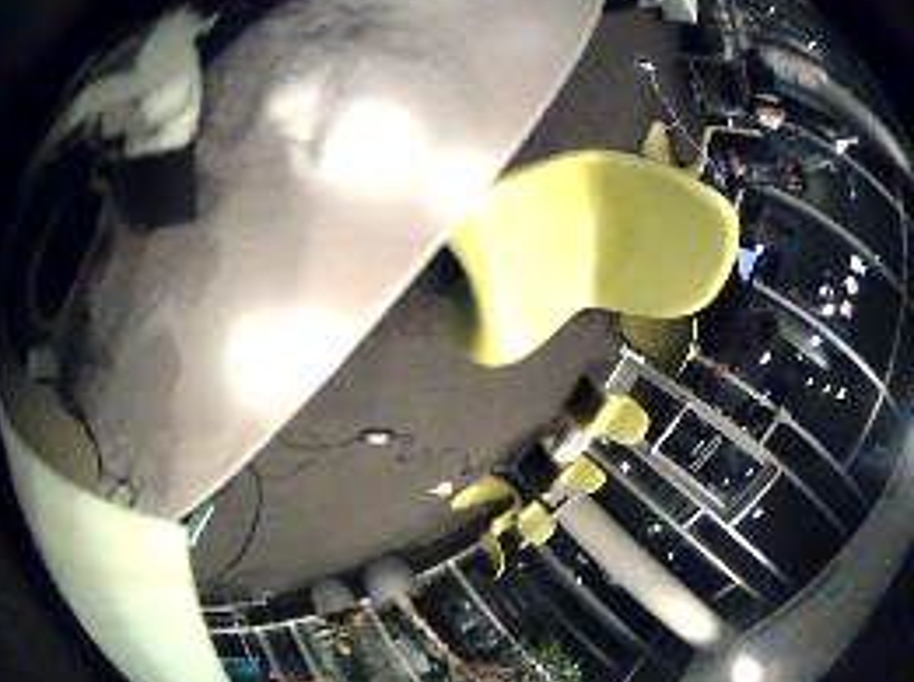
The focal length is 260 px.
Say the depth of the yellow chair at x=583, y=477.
Somewhere near 2.598 metres.
